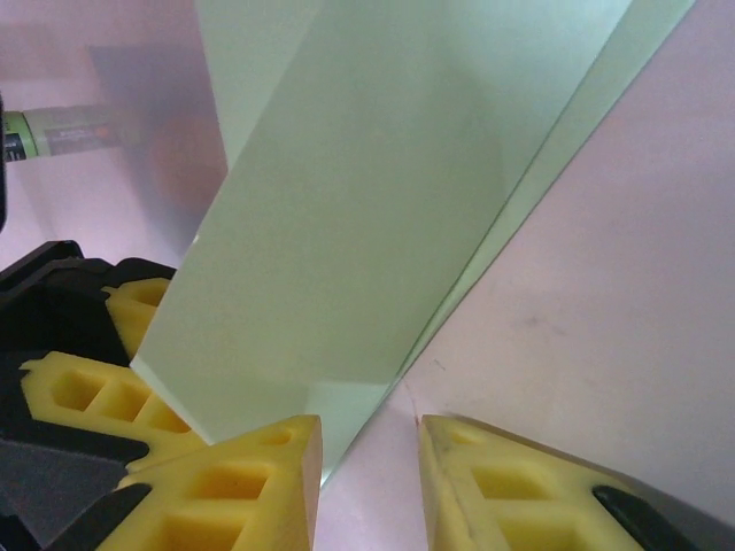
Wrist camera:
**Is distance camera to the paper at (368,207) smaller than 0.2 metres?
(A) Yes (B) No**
(A)

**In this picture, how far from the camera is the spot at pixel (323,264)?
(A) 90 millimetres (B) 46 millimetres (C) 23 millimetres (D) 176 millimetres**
(A)

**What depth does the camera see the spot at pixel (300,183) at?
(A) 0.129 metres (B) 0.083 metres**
(B)

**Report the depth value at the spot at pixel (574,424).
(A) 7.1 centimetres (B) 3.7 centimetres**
(A)

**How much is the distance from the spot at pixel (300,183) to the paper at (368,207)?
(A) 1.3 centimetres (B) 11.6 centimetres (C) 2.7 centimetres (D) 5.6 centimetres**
(A)

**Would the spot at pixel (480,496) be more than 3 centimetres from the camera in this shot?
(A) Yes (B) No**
(A)

